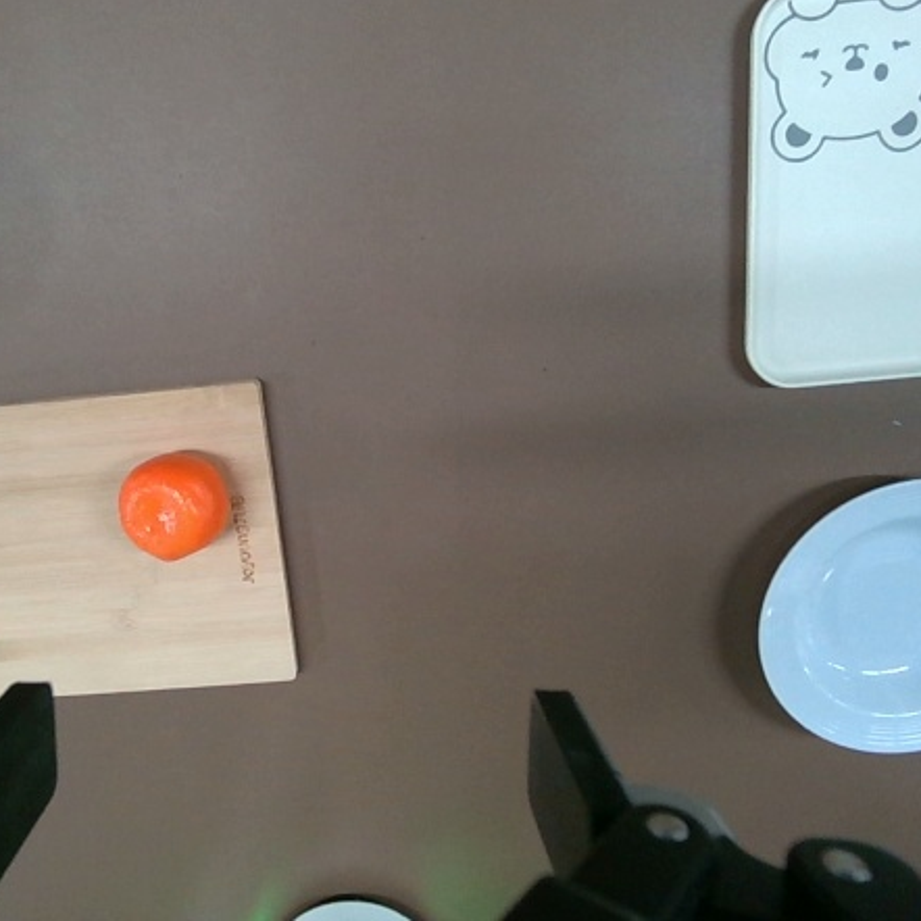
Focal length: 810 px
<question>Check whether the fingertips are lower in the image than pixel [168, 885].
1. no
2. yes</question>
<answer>1</answer>
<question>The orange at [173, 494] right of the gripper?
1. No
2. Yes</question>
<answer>1</answer>
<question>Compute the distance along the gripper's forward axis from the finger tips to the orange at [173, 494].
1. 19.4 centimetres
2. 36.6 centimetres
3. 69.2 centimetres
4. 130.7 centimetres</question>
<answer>2</answer>
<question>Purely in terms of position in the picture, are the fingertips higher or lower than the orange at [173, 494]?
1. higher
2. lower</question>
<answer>2</answer>
